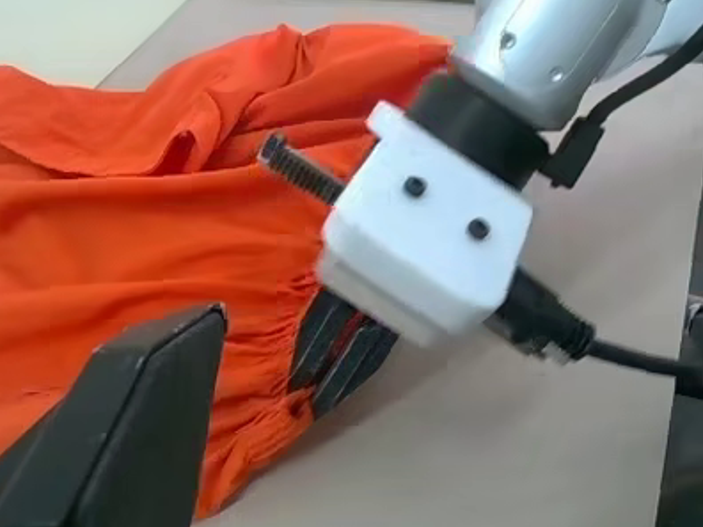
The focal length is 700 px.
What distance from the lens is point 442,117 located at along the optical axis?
0.23 meters

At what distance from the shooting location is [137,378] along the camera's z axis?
0.08 meters

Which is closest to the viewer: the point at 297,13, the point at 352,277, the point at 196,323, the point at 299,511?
the point at 196,323

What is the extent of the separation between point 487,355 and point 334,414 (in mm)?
69

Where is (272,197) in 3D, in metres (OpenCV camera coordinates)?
(-0.039, -0.032, 0.352)

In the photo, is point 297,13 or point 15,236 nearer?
point 15,236

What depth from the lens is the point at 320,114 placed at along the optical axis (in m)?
0.40

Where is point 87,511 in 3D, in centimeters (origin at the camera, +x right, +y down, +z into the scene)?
(-2.3, 2.2, 6.2)

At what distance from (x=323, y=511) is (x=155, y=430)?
199 millimetres

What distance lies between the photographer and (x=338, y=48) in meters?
0.42

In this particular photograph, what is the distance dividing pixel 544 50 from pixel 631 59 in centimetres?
3.5

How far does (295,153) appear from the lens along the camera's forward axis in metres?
0.24

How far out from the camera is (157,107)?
418 millimetres

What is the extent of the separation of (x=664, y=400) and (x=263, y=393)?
0.523 ft

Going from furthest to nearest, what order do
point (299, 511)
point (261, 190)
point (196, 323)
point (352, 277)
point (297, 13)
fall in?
point (297, 13)
point (261, 190)
point (299, 511)
point (352, 277)
point (196, 323)

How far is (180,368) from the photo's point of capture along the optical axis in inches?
3.36

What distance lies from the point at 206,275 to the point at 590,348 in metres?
0.18

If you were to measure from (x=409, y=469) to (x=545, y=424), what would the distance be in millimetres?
56

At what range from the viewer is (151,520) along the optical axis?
0.07 m

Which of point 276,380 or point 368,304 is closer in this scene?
point 368,304

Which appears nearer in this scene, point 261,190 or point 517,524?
point 517,524

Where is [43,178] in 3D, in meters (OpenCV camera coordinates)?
(-0.168, -0.047, 0.393)

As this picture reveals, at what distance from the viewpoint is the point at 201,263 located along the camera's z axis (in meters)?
0.34
